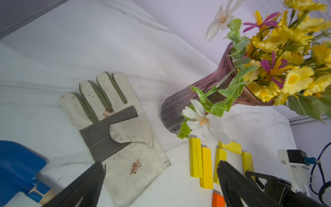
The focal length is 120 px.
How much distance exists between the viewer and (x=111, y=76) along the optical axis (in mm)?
299

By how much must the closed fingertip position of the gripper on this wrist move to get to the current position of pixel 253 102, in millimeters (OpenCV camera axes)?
(113, -50, 50)

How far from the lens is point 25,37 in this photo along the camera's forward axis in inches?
9.90

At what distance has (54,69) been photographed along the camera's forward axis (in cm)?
25.4

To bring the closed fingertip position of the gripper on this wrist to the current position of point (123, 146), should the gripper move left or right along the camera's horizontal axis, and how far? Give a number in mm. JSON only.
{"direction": "left", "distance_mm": 85}

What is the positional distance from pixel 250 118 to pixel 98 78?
605mm

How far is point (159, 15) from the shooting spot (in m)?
0.464

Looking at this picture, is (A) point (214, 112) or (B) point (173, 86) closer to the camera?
(A) point (214, 112)

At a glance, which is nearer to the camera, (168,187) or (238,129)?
(168,187)

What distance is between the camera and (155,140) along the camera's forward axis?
0.952 ft

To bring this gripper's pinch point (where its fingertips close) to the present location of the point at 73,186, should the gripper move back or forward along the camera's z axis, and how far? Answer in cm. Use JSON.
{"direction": "back", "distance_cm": 2.7}

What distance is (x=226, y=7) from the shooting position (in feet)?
0.392

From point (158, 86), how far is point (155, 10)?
0.305 metres

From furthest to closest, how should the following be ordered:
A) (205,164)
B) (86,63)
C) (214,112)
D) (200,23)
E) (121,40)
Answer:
(200,23)
(121,40)
(205,164)
(86,63)
(214,112)

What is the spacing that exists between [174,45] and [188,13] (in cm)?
11.2

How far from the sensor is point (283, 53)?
0.121 m

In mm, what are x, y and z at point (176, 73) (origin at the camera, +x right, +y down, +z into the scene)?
(46, -93, 411)

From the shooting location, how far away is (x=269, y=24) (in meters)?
0.137

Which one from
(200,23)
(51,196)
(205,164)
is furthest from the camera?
(200,23)

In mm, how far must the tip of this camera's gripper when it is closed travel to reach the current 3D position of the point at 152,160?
193

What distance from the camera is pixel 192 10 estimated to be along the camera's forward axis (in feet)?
1.391

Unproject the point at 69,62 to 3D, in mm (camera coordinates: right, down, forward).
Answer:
(-218, -86, 271)

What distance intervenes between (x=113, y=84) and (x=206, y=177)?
32.9 centimetres

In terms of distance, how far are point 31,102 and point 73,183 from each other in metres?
0.244

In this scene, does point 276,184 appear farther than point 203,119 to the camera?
Yes

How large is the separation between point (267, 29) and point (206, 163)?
0.299 metres

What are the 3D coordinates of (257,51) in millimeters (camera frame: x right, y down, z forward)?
(112, -56, 137)
